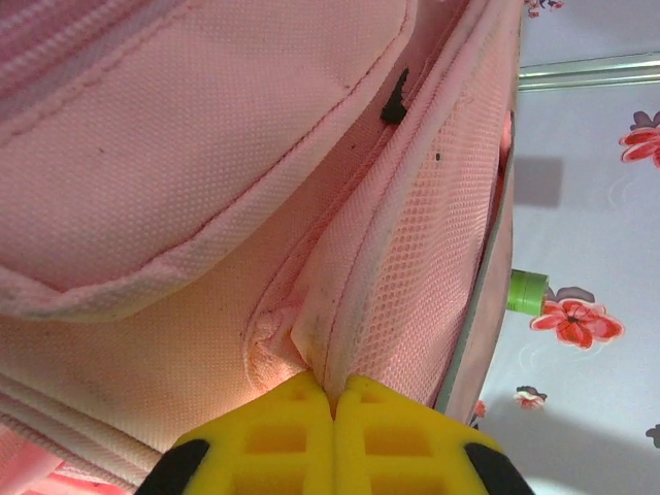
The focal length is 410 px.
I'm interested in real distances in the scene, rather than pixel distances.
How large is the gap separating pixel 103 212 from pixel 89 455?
48 millimetres

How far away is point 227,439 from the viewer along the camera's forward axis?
6.5 centimetres

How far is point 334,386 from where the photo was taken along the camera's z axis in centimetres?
8.3

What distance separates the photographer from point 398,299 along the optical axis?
89 millimetres

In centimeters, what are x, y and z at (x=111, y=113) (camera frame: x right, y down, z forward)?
(-3.4, -2.1, 6.3)

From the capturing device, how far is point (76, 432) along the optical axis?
0.243ft

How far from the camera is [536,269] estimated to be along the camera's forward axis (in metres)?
0.63

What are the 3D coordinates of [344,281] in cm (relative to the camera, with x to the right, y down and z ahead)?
(0.3, 0.6, 7.6)

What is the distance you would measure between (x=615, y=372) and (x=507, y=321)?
0.501 feet

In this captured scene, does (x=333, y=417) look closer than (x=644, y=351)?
Yes

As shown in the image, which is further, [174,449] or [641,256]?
[641,256]

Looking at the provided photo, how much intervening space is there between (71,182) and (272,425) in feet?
0.17

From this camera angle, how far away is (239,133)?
72 mm

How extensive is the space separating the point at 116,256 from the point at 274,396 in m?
0.04

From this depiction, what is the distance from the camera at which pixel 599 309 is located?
57.7 cm

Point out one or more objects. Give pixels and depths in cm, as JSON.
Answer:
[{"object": "backpack", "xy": [154, 154], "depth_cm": 6.5}]

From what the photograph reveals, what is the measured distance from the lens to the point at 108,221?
2.43 inches

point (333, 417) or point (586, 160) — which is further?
point (586, 160)
